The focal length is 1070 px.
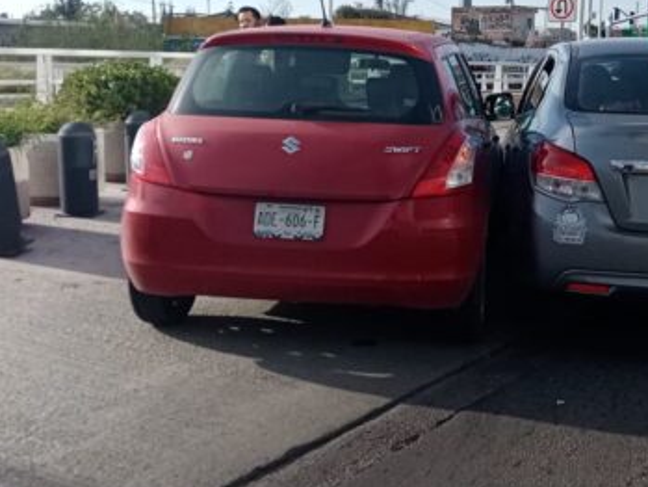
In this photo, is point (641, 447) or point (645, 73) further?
point (645, 73)

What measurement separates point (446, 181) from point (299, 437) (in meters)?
1.51

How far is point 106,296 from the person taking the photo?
6819 millimetres

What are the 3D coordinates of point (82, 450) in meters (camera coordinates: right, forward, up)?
(-0.96, 4.43, -0.83)

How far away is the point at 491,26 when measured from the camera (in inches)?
2288

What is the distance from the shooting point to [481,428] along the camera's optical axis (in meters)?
4.70

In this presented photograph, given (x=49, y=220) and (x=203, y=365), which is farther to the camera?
(x=49, y=220)

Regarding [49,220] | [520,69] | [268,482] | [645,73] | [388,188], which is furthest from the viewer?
[520,69]

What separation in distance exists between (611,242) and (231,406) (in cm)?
206

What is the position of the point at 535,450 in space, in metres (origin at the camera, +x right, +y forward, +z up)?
(0.89, 4.45, -0.87)

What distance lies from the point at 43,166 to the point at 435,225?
5.33 m

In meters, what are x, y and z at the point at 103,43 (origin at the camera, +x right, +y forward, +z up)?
(-6.96, 34.92, 6.34)

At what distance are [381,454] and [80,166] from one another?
17.5 feet

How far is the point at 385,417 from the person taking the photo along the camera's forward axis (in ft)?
15.9

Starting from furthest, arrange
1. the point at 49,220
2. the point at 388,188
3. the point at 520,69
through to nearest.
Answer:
the point at 520,69 → the point at 49,220 → the point at 388,188

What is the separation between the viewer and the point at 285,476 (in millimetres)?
4222

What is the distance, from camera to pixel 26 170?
9210mm

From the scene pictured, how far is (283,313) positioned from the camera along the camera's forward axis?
6.53m

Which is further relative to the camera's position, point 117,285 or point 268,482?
point 117,285

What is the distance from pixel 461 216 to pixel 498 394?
0.90 meters

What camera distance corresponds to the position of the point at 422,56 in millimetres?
5726

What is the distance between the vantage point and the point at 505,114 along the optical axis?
7716 millimetres

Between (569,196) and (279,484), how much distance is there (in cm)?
226
